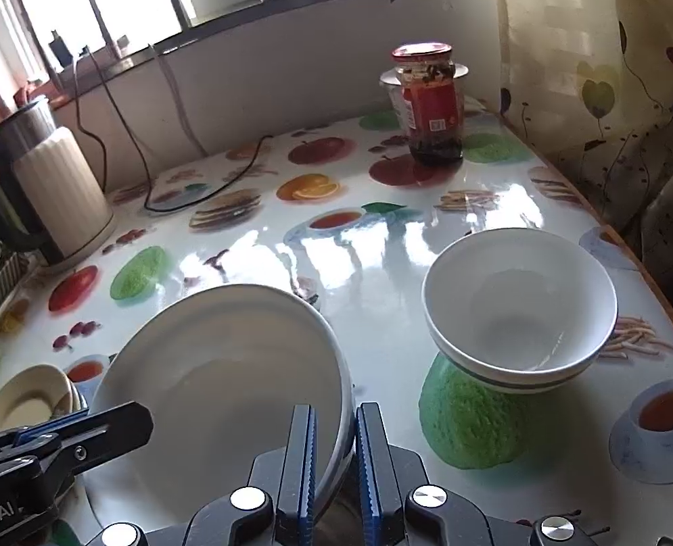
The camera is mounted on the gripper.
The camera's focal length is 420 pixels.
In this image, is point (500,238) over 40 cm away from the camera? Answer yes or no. No.
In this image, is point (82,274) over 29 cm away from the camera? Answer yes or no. Yes.
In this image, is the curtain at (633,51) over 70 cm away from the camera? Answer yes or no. No.
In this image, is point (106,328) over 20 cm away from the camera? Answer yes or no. Yes.
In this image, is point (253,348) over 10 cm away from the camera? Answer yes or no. Yes.
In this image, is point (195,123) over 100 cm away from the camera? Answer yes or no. No.
